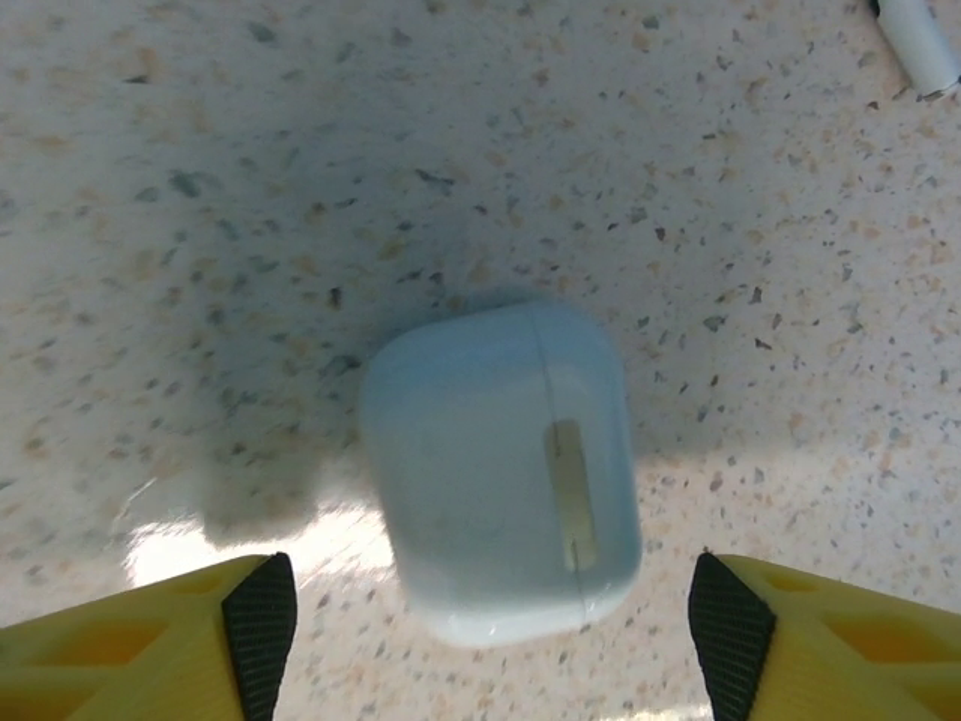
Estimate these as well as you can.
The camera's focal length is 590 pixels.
[request] Panning which way, left or right, would be sensible if you want the white earbud stem located at (919,36) centred in the shot? Answer in JSON.
[reply] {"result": "right"}
[request] If the robot was trying to centre the white earbud stem located at (919,36), did its aim overshoot to the left? Answer in JSON.
[reply] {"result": "yes"}
